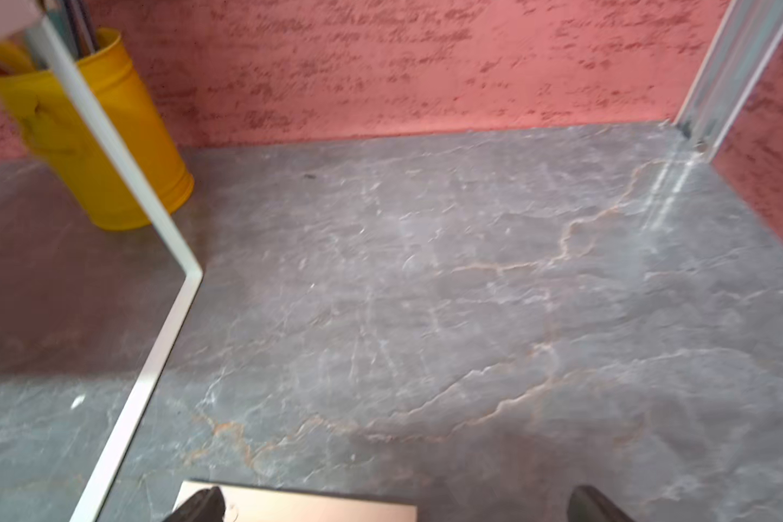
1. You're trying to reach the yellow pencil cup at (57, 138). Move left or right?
left
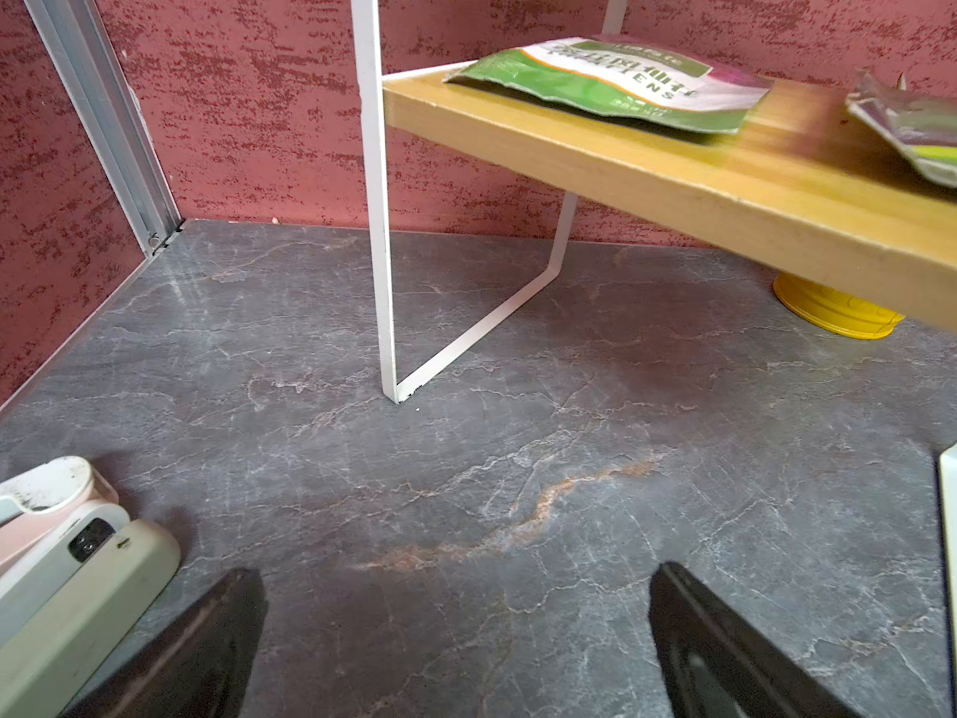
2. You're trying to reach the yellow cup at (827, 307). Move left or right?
right
